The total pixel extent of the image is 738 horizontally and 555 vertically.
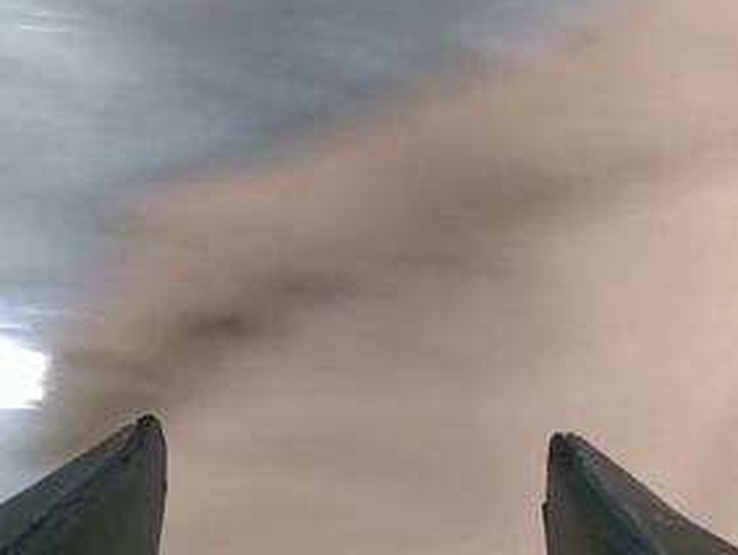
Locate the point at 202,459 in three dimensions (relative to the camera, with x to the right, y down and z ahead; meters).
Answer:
(-0.037, 0.040, 0.226)

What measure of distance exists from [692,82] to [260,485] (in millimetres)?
131

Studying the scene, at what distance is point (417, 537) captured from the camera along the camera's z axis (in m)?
0.24

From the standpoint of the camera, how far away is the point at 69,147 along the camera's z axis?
204 millimetres

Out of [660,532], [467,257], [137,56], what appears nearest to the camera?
[660,532]

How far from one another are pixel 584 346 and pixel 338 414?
0.06 meters

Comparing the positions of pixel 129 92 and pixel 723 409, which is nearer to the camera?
pixel 129 92

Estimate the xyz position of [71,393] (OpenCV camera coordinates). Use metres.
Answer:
(-0.063, 0.025, 0.217)

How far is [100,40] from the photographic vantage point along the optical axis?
0.20m

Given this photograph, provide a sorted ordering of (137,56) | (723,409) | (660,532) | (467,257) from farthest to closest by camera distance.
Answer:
(723,409)
(467,257)
(137,56)
(660,532)

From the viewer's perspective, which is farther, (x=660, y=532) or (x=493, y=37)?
(x=493, y=37)

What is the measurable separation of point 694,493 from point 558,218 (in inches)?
3.25

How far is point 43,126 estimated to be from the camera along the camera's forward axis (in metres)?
0.20

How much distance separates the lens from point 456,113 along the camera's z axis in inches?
8.52

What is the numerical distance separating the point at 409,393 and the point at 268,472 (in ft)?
0.12

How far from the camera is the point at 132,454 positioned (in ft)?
0.43

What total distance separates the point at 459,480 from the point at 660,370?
0.179 ft

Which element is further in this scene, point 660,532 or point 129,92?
point 129,92

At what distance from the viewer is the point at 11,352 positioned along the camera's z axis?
0.21 m

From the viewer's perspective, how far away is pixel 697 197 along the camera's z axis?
0.23 metres

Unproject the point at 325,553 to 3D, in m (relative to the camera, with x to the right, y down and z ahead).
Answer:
(-0.010, 0.065, 0.238)

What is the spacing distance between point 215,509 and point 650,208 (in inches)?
4.69

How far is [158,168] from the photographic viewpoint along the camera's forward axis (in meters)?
0.21
